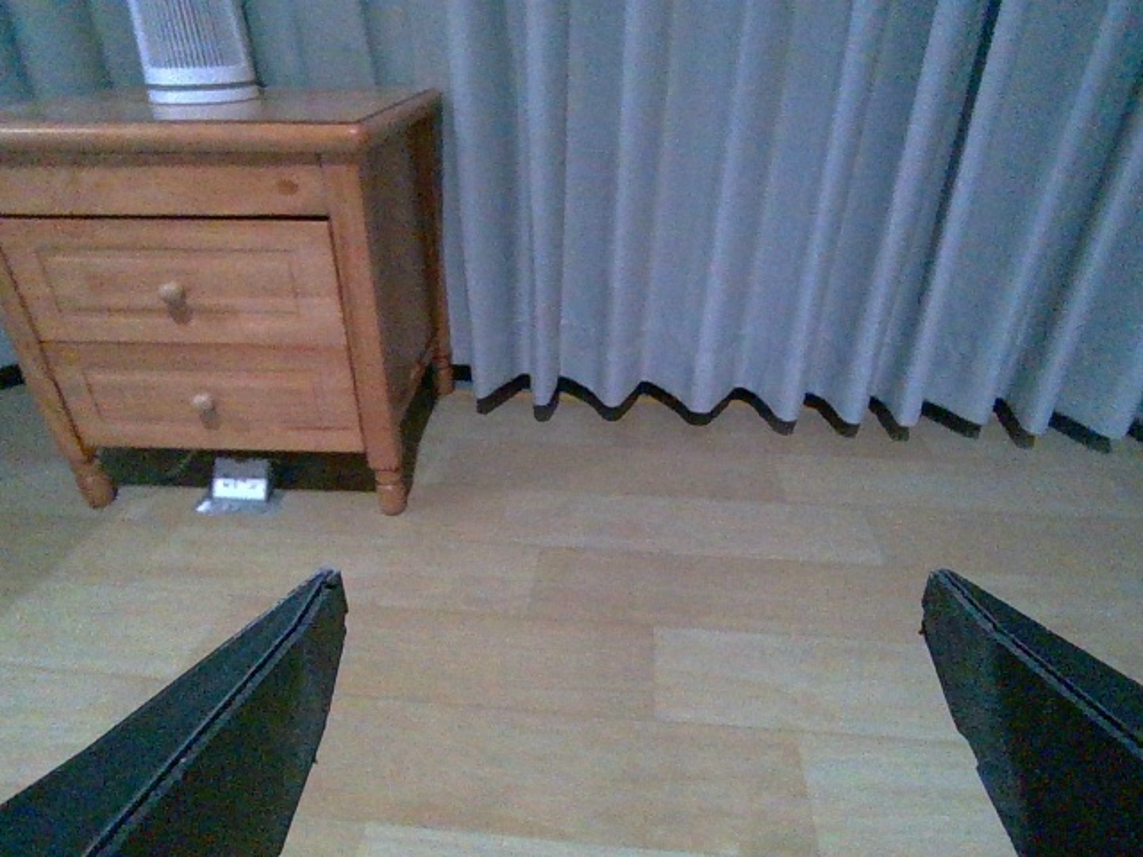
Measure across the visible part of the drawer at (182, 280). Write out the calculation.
Physical size ≈ 36.8 cm
Endpoints: (15, 278), (337, 283)
Apparent size = √((337 − 15)² + (283 − 278)²) = 322 px
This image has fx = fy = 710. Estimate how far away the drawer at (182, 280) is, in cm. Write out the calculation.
Distance = focal length × physical size / apparent size = 710 × 36.8 / 322 = 81.1 cm
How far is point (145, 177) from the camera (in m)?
0.741
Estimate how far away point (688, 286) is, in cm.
110.1
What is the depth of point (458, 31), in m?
0.917
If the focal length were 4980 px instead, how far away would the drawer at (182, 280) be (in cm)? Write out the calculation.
Distance = focal length × physical size / apparent size = 4980 × 36.8 / 322 = 569.1 cm
